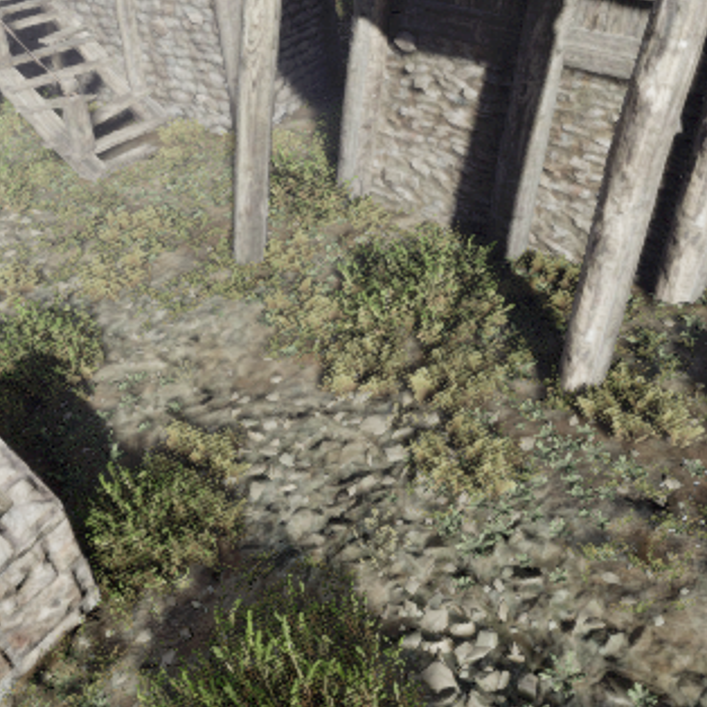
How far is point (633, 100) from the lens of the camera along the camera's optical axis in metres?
5.42

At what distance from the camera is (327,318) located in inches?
343

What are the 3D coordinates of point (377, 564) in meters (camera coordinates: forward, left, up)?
(5.84, -0.17, -1.56)

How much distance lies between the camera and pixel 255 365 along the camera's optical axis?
8.28 metres

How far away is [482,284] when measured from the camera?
8.81 metres

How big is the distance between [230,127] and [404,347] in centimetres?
680

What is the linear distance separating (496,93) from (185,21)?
6312 millimetres

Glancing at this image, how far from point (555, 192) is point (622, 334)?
2.03 meters

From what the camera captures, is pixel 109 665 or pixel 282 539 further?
pixel 282 539

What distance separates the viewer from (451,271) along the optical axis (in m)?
8.95

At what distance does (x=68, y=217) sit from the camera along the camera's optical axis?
1119cm

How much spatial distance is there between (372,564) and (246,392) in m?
2.72

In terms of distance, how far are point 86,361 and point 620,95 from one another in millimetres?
6824

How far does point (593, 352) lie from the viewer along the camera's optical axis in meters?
6.66

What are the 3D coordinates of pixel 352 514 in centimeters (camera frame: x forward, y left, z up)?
(631, 2, -130)

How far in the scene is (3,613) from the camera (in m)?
5.15

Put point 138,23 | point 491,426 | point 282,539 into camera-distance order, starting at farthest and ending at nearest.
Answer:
1. point 138,23
2. point 491,426
3. point 282,539

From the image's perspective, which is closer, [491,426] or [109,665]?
[109,665]

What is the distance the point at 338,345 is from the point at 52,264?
4.78 m

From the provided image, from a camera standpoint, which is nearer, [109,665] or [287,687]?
[287,687]

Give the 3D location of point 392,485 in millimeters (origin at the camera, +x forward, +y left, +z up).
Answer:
(6506, -334, -1090)

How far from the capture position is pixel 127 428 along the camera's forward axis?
7757mm

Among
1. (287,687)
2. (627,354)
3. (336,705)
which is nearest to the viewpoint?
(287,687)
